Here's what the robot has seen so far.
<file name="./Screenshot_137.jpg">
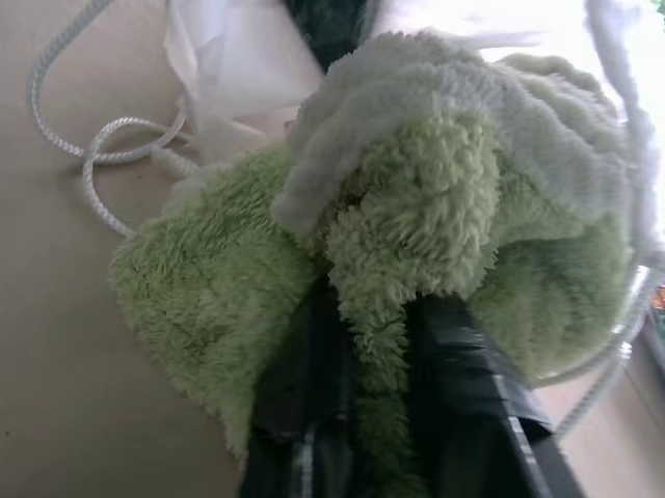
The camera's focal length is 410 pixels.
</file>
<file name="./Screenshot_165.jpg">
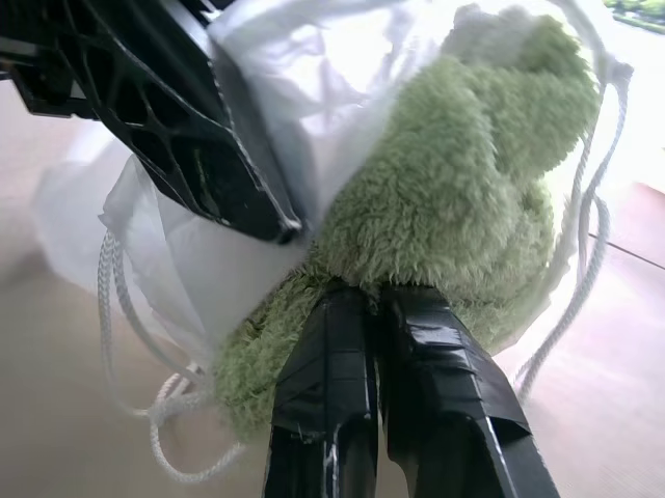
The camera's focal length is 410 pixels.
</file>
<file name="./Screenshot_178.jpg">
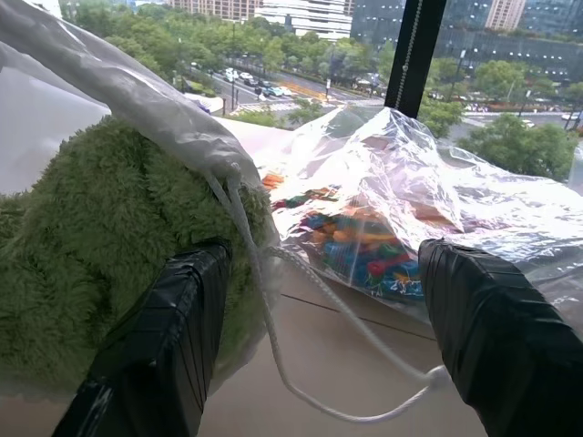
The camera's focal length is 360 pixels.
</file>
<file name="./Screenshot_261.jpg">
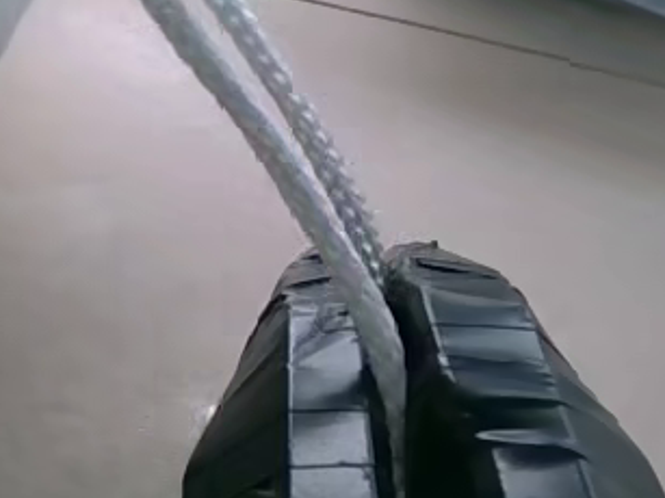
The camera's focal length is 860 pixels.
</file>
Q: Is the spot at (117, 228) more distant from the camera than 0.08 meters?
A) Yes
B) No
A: A)
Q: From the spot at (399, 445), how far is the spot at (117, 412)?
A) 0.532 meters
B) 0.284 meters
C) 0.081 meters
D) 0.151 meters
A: C)
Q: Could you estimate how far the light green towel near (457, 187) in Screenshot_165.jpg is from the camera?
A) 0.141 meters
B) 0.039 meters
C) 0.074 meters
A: C)
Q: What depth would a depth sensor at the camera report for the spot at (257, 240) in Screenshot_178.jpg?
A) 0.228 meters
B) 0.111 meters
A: B)
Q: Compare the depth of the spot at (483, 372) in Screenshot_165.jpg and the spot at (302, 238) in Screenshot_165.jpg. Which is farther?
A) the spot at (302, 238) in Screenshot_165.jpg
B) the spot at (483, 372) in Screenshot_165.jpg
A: A)
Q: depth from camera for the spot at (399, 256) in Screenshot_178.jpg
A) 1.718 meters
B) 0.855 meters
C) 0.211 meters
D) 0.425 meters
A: C)
